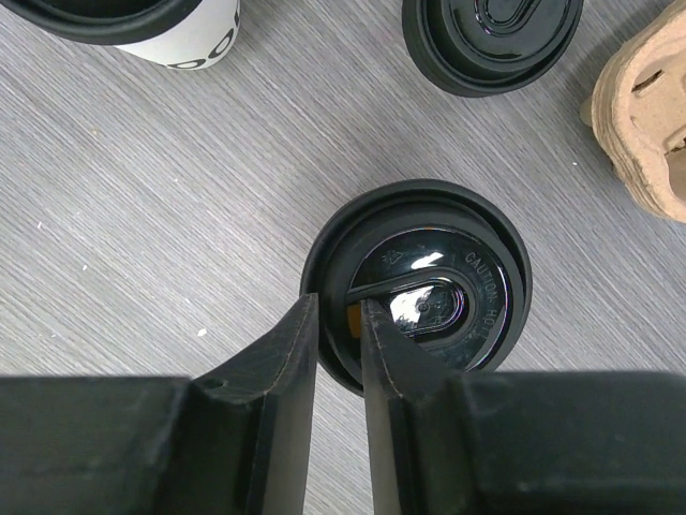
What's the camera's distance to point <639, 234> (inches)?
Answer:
~11.0 inches.
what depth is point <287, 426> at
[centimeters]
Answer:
~7.5 centimeters.
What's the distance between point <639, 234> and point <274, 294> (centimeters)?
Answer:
~24.6 centimeters.
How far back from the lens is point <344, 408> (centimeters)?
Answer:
~28.7 centimeters.
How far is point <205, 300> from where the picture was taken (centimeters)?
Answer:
~26.5 centimeters.
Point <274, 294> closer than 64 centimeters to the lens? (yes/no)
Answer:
Yes.
